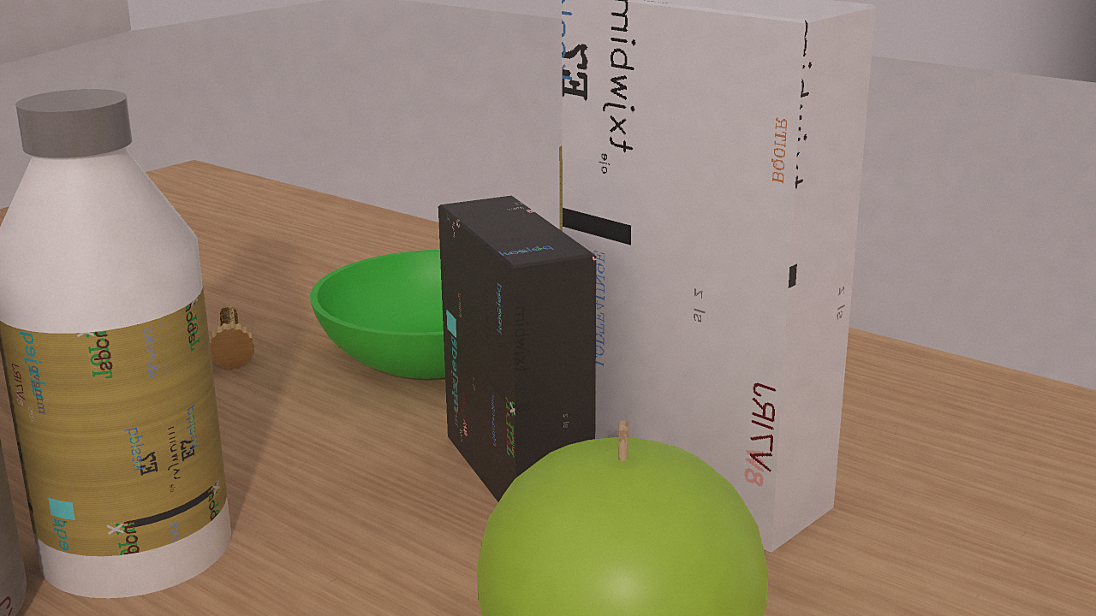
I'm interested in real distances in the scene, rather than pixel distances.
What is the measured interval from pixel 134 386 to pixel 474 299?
0.12 meters

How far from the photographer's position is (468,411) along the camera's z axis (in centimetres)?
46.0

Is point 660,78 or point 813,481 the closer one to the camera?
point 660,78

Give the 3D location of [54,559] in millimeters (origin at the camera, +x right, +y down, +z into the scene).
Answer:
(-151, 77, 395)

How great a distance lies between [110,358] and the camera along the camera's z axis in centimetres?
36.6

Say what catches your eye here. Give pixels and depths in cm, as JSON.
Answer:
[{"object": "box", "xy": [721, 228], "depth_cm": 39.0}, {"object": "bolt", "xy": [231, 341], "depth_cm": 54.7}]

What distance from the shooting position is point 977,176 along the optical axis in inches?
128.55

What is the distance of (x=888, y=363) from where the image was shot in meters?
0.55

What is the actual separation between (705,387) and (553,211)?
8.592 ft

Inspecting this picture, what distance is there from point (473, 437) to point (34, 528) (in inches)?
5.80

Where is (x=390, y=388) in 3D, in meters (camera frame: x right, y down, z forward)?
(-0.065, 0.033, 0.532)

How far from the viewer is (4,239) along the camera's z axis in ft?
1.20

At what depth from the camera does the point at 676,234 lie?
403 millimetres

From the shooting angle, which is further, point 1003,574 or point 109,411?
point 1003,574

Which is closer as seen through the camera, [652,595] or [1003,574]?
[652,595]

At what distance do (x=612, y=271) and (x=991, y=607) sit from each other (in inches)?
6.15

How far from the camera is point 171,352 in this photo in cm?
37.8

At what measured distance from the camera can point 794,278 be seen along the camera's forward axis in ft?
1.25
